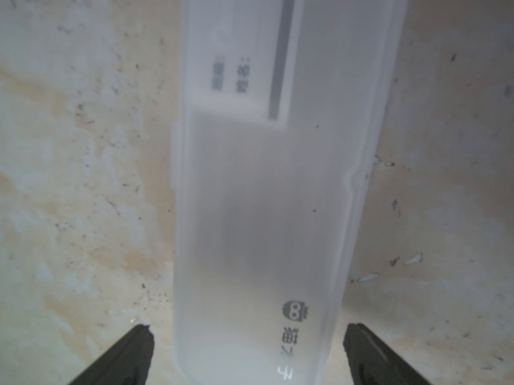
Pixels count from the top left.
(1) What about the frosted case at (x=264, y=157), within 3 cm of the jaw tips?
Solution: No.
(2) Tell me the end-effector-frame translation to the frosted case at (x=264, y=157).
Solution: 0.6 cm right; 6.2 cm up; 3.0 cm forward.
